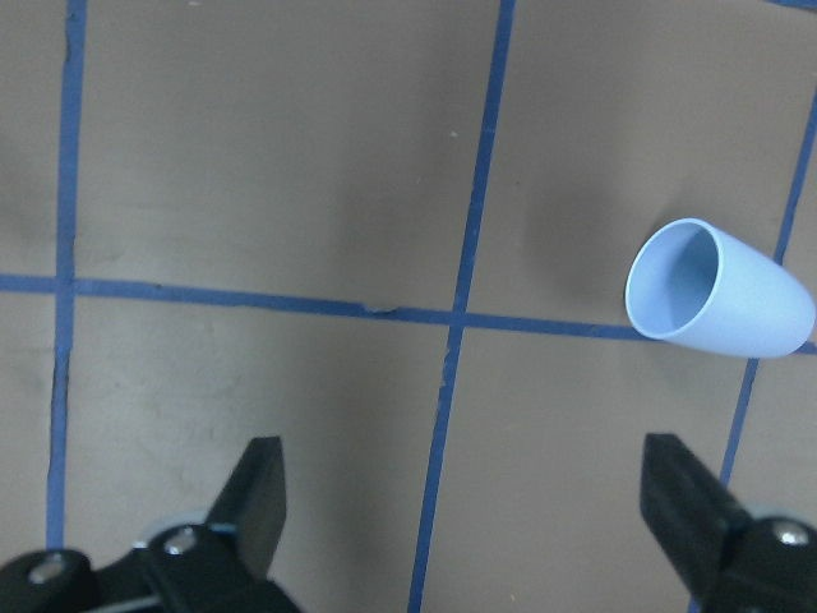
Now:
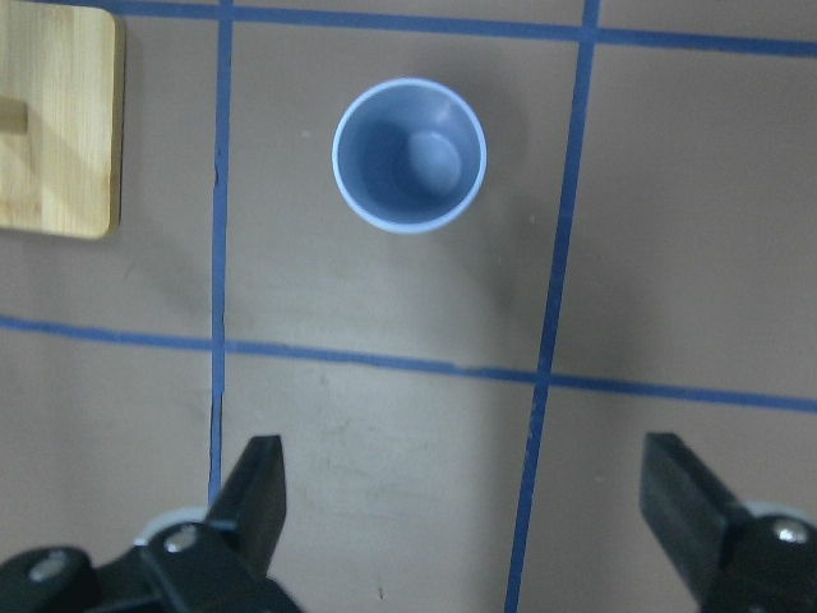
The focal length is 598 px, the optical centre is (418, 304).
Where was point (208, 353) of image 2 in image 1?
[50, 297]
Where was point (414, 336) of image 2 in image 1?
[320, 274]
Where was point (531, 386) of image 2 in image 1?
[445, 328]
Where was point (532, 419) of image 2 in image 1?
[447, 364]
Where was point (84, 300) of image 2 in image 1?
out of view
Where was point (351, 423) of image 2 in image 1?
[242, 379]
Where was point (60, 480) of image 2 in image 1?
out of view
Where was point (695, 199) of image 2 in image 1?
[607, 135]
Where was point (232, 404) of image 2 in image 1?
[83, 362]
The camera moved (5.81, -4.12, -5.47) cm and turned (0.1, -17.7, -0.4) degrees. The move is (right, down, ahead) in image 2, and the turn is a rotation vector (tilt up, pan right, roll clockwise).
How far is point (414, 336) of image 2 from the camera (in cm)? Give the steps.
In image 1: (320, 274)
Lens distortion: small
Corrected for the turn = (320, 274) rotated by (-0.1, 17.7, 0.4) degrees = (506, 275)
Shift in x = 506 - 414 = 92 px
Pixels from centre = 506 - 418 = 88 px
Depth = (focal length * move right - pixels from centre * move ahead) / shift = (598 * 5.81 - 88 * (-5.47)) / 92 = (3474.38 - (-481.36)) / 92 = 3955.74 / 92 = 43.0 cm
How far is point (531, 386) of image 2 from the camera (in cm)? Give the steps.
In image 1: (445, 328)
Lens distortion: small
Corrected for the turn = (445, 328) rotated by (-0.1, 17.7, 0.4) degrees = (639, 332)
Shift in x = 639 - 531 = 108 px
Pixels from centre = 639 - 418 = 221 px
Depth = (focal length * move right - pixels from centre * move ahead) / shift = (598 * 5.81 - 221 * (-5.47)) / 108 = (3474.38 - (-1208.87)) / 108 = 4683.25 / 108 = 43.4 cm
